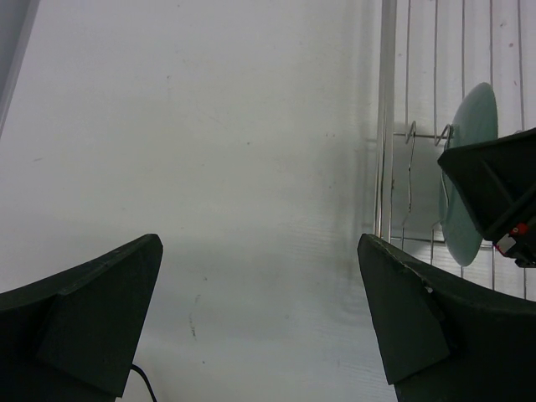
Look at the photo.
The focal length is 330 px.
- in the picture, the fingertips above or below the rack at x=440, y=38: Below.
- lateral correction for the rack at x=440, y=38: 20 cm right.
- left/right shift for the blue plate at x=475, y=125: 14 cm right.
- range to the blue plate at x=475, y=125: 21 cm.
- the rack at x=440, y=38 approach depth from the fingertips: 30 cm.
